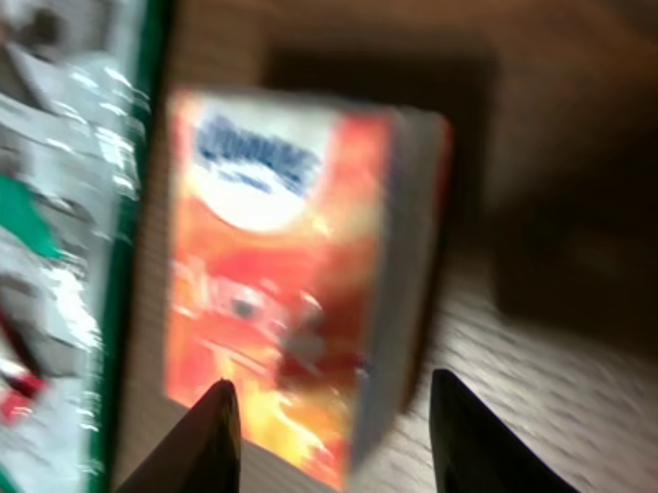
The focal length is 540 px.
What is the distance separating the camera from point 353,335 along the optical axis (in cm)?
9.5

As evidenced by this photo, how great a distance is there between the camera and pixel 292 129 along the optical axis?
3.59 inches

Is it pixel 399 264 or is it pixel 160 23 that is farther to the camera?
pixel 160 23

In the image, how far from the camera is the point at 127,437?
0.611 feet

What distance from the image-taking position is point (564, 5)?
3.61 inches

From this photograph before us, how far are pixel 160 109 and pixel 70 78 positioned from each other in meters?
0.025

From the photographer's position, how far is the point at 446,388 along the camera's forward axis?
85 millimetres

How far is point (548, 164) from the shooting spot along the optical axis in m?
0.099

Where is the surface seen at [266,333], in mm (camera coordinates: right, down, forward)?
(-12, 16, 102)

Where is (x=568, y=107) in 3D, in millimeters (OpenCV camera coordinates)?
(43, -25, 95)

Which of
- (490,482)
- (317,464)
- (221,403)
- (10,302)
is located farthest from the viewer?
(10,302)

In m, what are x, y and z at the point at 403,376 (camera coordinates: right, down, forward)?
(0.016, 0.028, 0.116)

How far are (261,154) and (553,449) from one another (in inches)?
3.27

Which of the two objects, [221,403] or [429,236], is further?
[429,236]

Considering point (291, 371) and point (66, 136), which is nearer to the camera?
point (291, 371)

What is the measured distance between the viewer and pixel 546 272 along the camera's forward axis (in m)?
0.104

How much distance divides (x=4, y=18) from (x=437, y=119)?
0.126 metres

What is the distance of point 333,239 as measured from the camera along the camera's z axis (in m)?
0.092

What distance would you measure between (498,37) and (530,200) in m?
0.031

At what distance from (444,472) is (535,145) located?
0.059 meters

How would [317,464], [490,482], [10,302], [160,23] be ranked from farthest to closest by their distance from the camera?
[10,302]
[160,23]
[317,464]
[490,482]

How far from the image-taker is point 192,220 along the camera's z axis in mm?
107

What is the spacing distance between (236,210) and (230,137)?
0.53 inches
